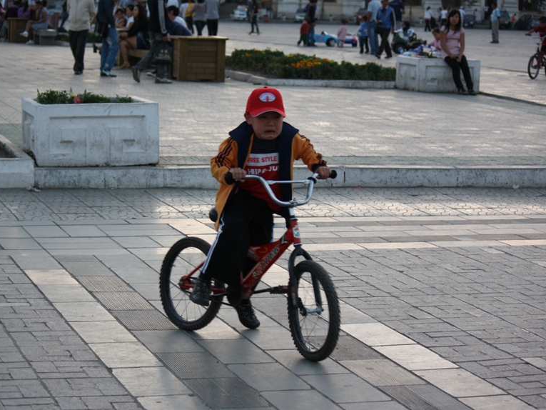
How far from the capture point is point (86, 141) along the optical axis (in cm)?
902

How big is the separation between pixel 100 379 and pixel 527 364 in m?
2.24

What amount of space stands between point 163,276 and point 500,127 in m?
9.27

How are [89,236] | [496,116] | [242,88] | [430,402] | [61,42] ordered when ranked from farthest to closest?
[61,42] > [242,88] > [496,116] > [89,236] > [430,402]

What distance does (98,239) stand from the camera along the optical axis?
6.92 m

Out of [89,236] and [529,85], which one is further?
[529,85]

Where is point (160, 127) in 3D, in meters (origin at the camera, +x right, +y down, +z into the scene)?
(-1.56, -1.08, 11.91)

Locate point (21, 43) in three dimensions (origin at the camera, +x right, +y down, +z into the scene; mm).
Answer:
(-9325, -5974, 31715)

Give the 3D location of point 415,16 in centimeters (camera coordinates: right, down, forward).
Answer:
(1141, -1517, 6851)

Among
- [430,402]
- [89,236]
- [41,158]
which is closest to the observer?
[430,402]

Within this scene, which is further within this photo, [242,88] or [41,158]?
[242,88]

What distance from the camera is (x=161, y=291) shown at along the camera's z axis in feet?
17.0

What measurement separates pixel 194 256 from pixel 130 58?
16.7 meters

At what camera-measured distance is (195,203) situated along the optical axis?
8.42 m

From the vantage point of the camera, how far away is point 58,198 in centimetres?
837

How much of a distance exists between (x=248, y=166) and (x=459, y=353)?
1.55 m

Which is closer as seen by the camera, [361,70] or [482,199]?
[482,199]

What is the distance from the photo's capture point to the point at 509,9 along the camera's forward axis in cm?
7085

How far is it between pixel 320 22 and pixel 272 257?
6199 centimetres

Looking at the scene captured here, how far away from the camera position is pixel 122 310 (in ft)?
17.3

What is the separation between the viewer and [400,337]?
16.1 feet

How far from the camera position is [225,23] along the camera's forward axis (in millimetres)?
56515

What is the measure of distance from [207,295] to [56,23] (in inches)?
1314
